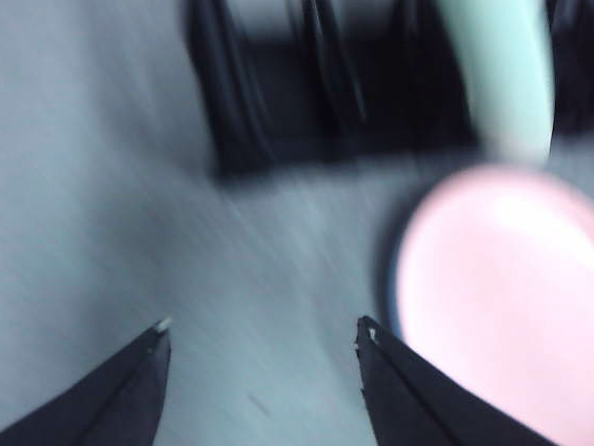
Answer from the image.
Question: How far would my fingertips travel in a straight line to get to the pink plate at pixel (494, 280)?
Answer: ~269 millimeters

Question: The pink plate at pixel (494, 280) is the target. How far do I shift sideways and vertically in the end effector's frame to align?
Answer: right 161 millimeters; down 89 millimeters

